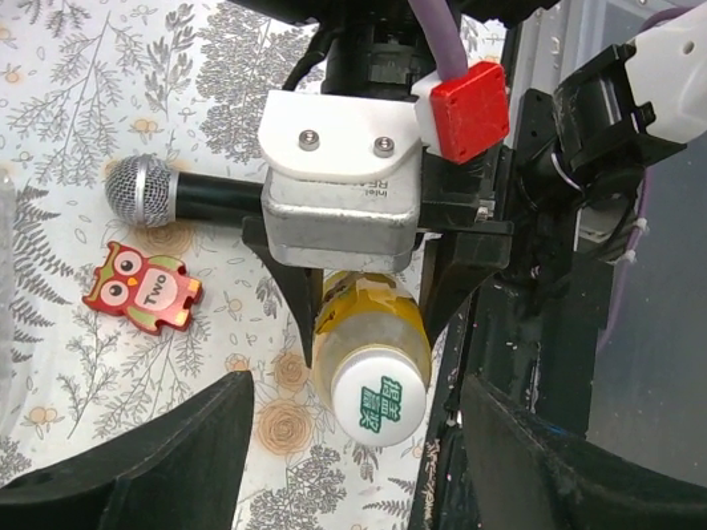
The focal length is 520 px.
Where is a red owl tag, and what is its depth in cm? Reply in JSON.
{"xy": [137, 286], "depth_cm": 36.0}
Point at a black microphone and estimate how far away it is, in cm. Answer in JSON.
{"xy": [149, 193], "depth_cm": 34.6}
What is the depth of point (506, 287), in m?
0.453
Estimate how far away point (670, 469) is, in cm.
45.4
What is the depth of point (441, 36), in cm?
11.7
